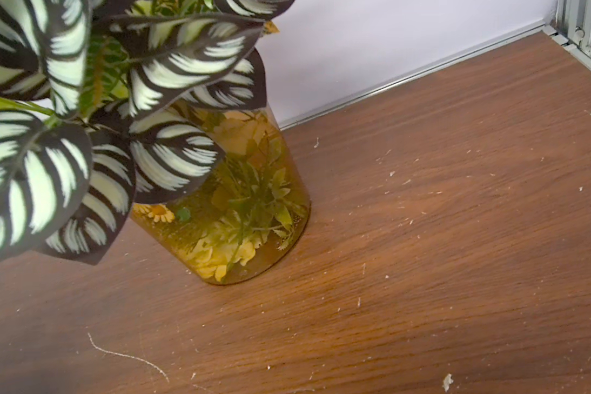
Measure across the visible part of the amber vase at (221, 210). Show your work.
Physical size ≈ 15.9 cm
Opposite edges: (194, 272), (266, 109)
Size in the image = √((266 - 194)² + (272 - 109)²) = 178 px
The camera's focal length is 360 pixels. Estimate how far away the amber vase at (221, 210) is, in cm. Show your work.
Depth = focal length · physical size / size in the image = 360 · 15.9 / 178 = 32.2 cm
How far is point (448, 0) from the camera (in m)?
0.446
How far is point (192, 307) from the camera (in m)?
0.363
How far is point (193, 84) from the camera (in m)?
0.143
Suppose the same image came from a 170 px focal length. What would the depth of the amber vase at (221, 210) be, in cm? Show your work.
Depth = focal length · physical size / size in the image = 170 · 15.9 / 178 = 15.2 cm
